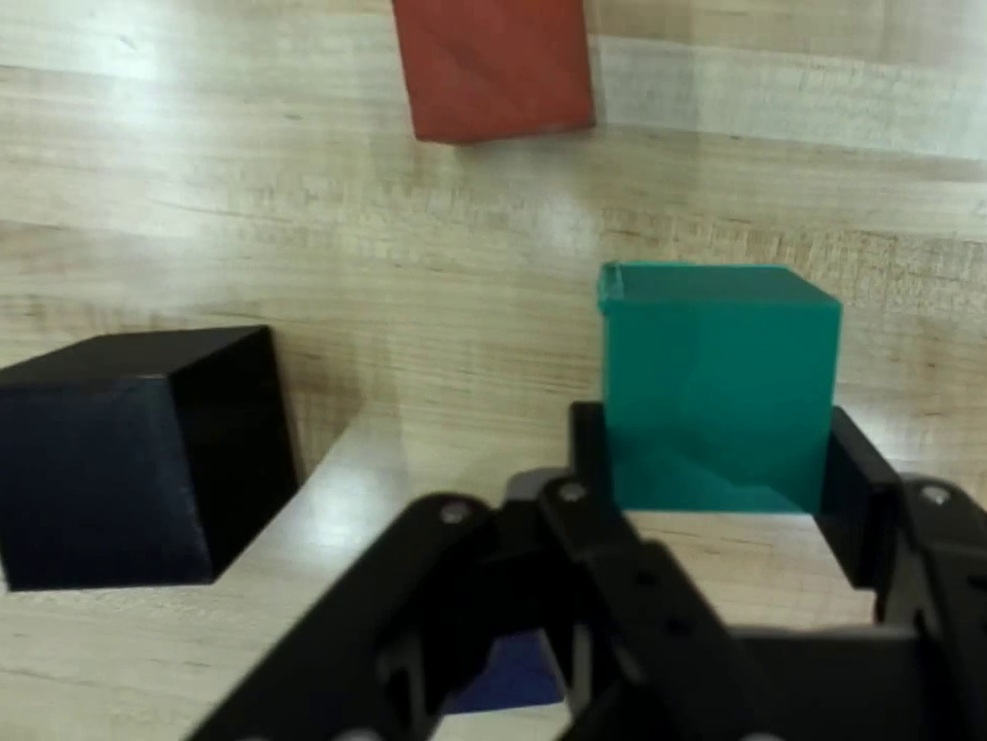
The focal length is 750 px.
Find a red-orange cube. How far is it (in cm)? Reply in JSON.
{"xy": [497, 73], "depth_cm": 19.0}
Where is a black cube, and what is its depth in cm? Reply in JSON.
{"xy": [78, 479], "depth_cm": 21.9}
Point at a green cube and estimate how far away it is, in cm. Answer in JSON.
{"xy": [721, 397], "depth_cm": 15.1}
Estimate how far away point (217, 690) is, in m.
0.317
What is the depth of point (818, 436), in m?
0.153
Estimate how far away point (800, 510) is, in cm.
15.7
